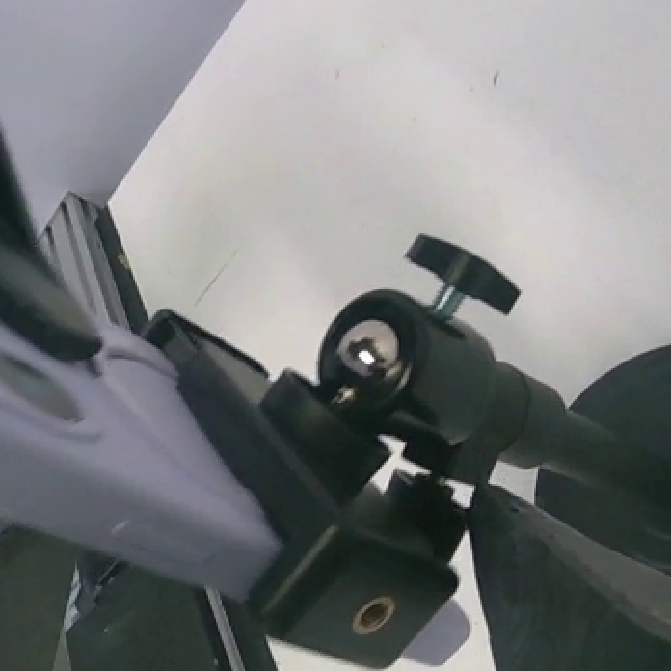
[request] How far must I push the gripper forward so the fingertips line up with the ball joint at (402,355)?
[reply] Around 16 mm to go.
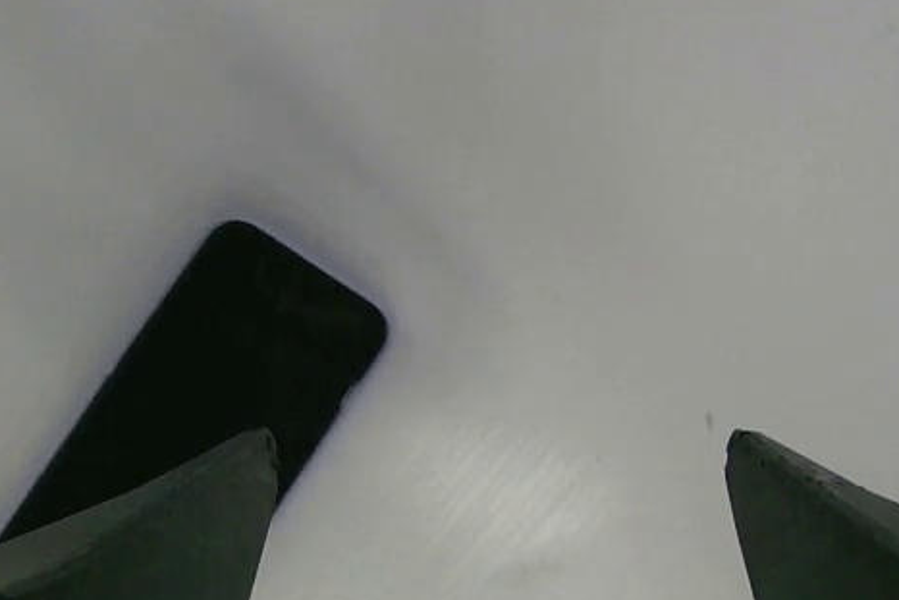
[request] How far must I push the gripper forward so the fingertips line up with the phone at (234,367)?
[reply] Around 80 mm to go.
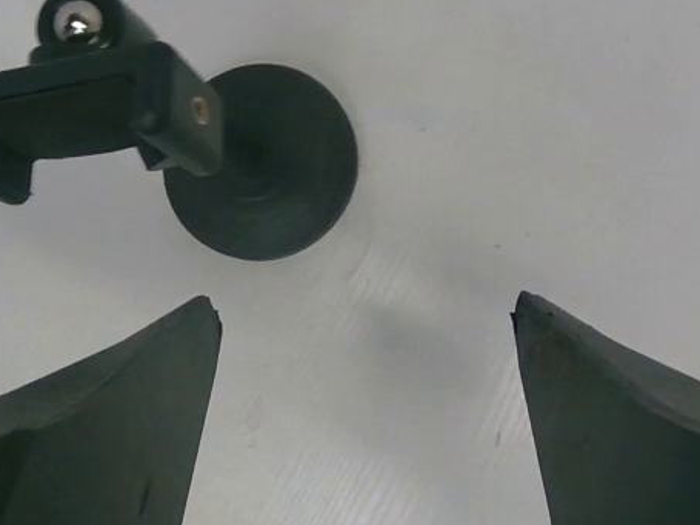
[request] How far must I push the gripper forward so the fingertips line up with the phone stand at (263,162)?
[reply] Around 161 mm to go.
